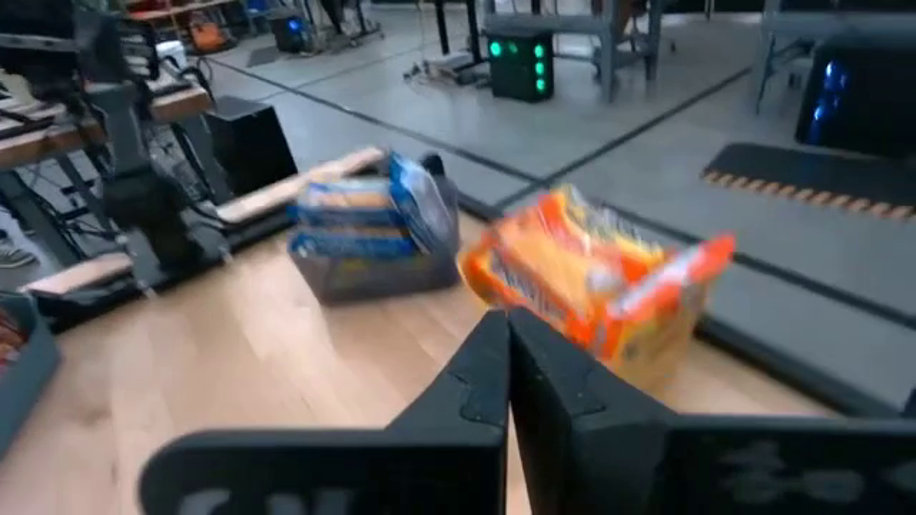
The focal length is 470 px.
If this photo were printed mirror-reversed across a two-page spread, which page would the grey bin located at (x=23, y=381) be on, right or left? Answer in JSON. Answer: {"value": "right"}
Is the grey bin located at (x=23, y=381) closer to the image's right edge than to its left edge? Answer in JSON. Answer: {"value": "no"}
